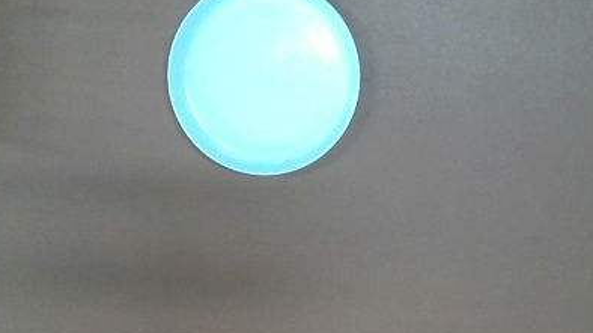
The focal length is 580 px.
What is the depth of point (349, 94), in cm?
56.2
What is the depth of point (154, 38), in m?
0.564
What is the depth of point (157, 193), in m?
0.602
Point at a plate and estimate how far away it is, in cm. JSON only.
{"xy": [262, 62], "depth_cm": 56.2}
